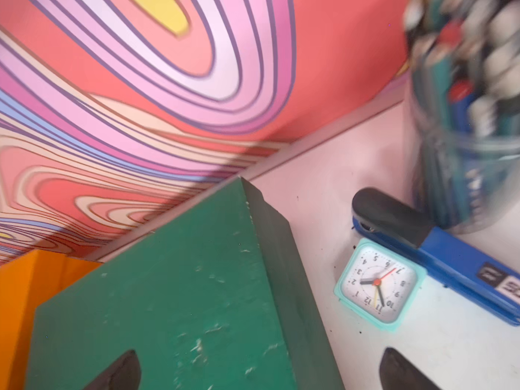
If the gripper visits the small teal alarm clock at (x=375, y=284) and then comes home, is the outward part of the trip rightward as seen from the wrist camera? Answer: Yes
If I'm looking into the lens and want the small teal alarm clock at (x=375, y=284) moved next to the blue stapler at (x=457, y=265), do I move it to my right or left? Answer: Left
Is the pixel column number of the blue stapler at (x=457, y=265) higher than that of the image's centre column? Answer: Yes
